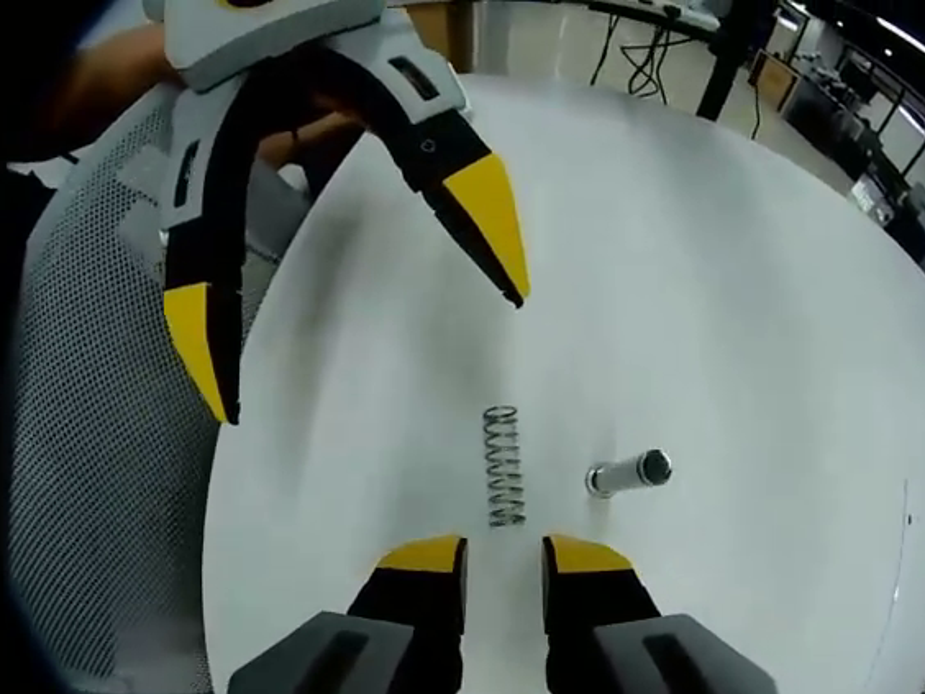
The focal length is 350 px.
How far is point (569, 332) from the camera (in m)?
0.175
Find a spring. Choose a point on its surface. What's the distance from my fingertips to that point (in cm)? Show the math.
Where the fingertips would meet: at (501, 547), depth ≈ 12.5 cm
Spring: at (502, 417), depth ≈ 15.9 cm
Forward = object depth - fingertip depth = 15.9 - 12.5 = 3.4 cm
Right of the fingertips ≈ 0.1 cm
Down from the fingertips ≈ -4.9 cm
Distance = sqrt(forward^2 + right^2 + down^2) = sqrt(3.4^2 + 0.1^2 + (-4.9)^2) = 6.0 cm
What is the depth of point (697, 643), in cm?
4.2
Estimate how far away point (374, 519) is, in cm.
14.3
